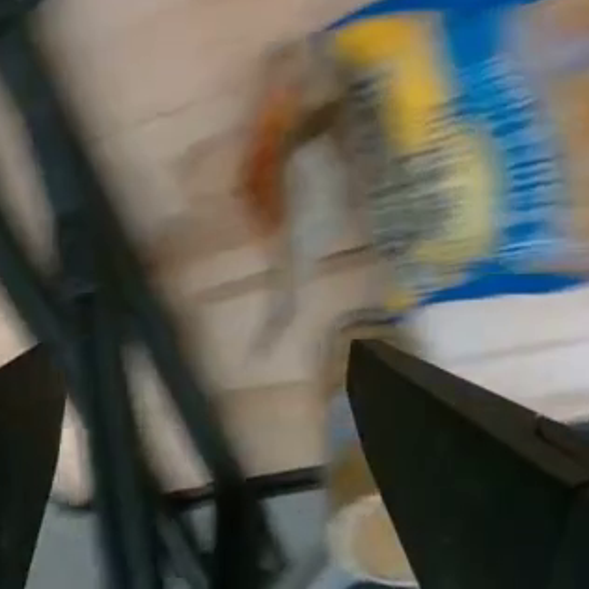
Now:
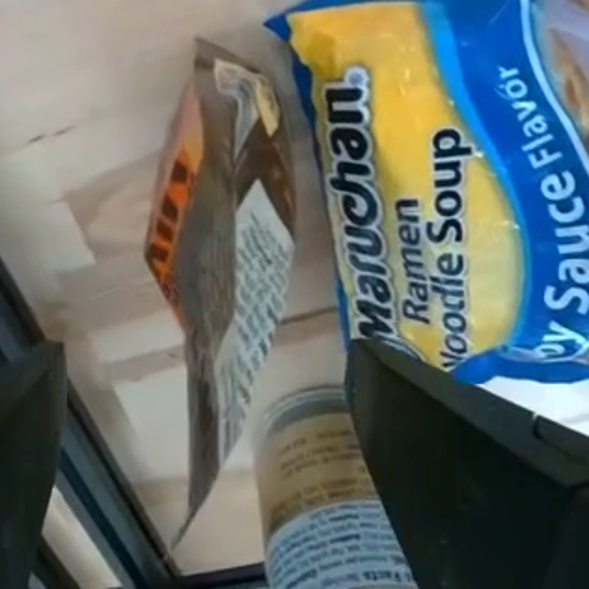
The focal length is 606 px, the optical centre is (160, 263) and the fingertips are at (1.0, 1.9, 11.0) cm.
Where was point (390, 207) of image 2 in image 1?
[395, 162]
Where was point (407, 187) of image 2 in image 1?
[407, 146]
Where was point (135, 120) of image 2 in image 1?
[223, 104]
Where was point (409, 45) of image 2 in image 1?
[411, 44]
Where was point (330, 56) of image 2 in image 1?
[356, 56]
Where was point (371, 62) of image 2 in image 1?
[384, 58]
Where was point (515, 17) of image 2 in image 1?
[490, 20]
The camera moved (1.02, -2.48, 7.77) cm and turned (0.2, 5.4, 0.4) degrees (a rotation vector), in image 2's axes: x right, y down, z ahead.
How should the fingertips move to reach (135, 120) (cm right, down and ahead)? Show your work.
Same point in image 1: (223, 104)
Lens distortion: small
Corrected for the turn = (223, 104) rotated by (-0.2, -5.4, -0.4) degrees = (165, 107)
Disparity in x = 165 − 135 = 30 px
Pixels from centre = 165 − 160 = 5 px
Depth = (focal length × move right − pixels from centre × move ahead) ÷ disparity = (606 × 1.02 − 5 × 7.77) ÷ 30 = (618.12 − 38.85) ÷ 30 = 579.27 ÷ 30 = 19.3 cm
Right of the camera = (x − centre x) × depth ÷ focal length = (135 − 160) × 19.3 ÷ 606 = -0.8 cm
Down from the camera = (y − centre y) × depth ÷ focal length = (120 − 263) × 19.3 ÷ 606 = -4.6 cm
From the fingertips = (right, down, depth) − fingertips = (-0.8, -4.6, 19.3) − (1.0, 1.9, 11.0) = (-1.8, -6.5, 8.3) cm
Between the fingers? no
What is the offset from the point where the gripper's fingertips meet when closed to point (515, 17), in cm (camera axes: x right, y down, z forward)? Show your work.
Same point in image 1: (490, 20)
Lens distortion: small
Corrected for the turn = (490, 20) rotated by (-0.2, -5.4, -0.4) degrees = (417, 31)
Disparity in x = 417 − 515 = -98 px
Pixels from centre = 417 − 160 = 257 px
Depth = (focal length × move right − pixels from centre × move ahead) ÷ disparity = (606 × 1.02 − 257 × 7.77) ÷ (-98) = (618.12 − 1996.89) ÷ (-98) = -1378.77 ÷ (-98) = 14.1 cm
Right of the camera ≈ 8.4 cm
Down from the camera ≈ -5.8 cm
From the fingertips = (right, down, depth) − fingertips = (8.4, -5.8, 14.1) − (1.0, 1.9, 11.0) = (7.4, -7.7, 3.1) cm
Between the fingers? no
